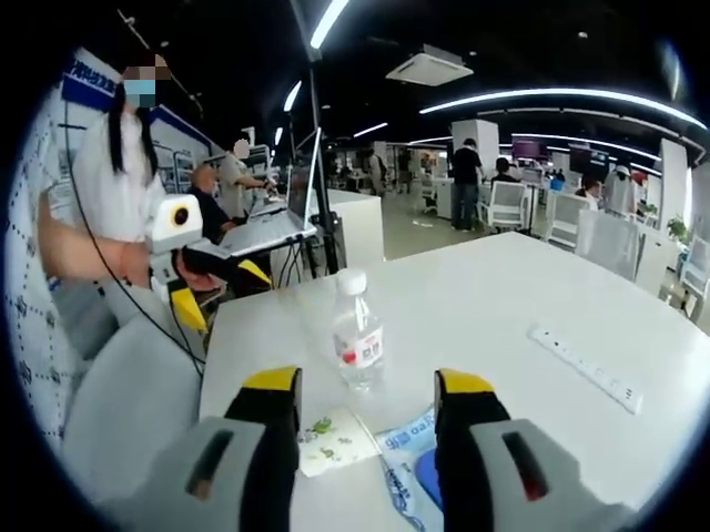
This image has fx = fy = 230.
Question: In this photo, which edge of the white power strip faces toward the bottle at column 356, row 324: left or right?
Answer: left

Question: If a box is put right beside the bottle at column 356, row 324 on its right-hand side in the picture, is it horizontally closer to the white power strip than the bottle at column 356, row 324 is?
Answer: yes

